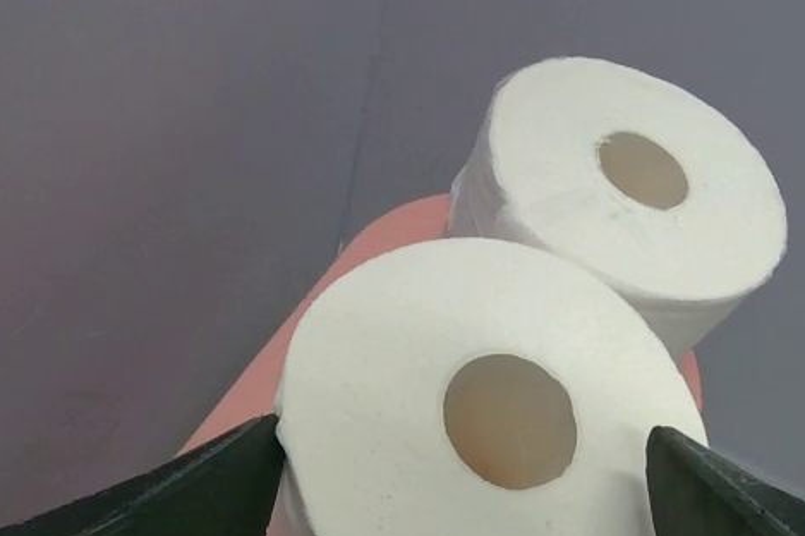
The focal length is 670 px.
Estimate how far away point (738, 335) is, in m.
0.613
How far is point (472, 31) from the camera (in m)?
0.451
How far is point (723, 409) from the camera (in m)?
0.702
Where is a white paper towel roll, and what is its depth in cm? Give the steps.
Pixel: (603, 165)
Edge pixels: (486, 117), (769, 272)
Size in the image = √((769 − 486)² + (272 − 117)²) = 323 px
Real size ≈ 10.4 cm
Depth = focal length × real size / size in the image = 670 × 10.4 / 323 = 21.6 cm
